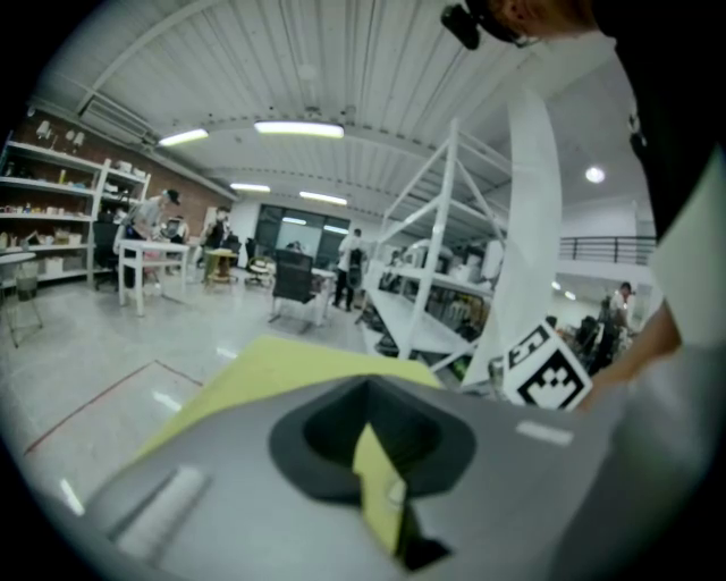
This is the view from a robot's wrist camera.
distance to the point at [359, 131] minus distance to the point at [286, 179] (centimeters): -183
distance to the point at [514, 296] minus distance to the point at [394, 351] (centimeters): -82
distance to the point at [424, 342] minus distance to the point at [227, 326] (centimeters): -64
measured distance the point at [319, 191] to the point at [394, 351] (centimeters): 426
